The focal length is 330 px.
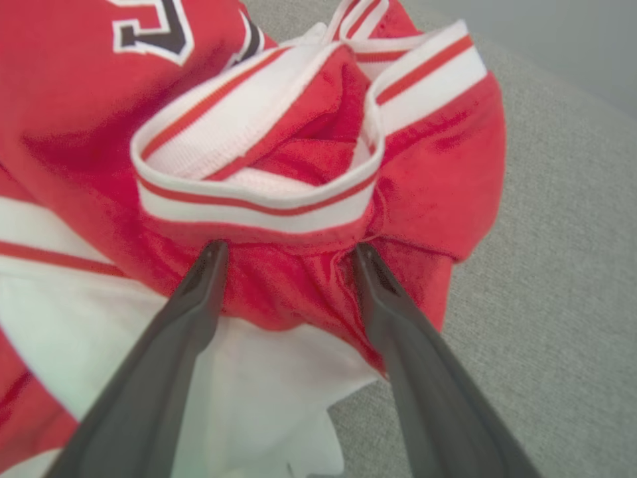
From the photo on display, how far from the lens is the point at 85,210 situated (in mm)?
86

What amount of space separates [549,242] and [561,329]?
0.150 ft

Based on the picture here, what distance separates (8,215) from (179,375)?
0.224ft

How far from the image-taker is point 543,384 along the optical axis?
0.155 meters

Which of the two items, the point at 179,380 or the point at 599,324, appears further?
the point at 599,324

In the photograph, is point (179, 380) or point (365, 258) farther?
point (365, 258)

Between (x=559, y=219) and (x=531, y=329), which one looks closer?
(x=531, y=329)

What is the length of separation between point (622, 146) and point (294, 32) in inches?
9.19

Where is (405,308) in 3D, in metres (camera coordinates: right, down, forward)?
(0.021, 0.017, 0.079)

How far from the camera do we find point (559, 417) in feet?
0.496

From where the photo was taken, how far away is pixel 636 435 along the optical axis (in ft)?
0.499

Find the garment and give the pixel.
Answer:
(43, 133)

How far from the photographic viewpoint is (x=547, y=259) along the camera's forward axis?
17.6cm

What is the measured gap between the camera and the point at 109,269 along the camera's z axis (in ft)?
0.300

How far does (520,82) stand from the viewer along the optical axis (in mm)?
226

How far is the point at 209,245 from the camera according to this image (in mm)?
96

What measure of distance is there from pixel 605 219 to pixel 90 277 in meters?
0.254

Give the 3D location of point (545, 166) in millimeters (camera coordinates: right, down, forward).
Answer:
(136, -43, 199)
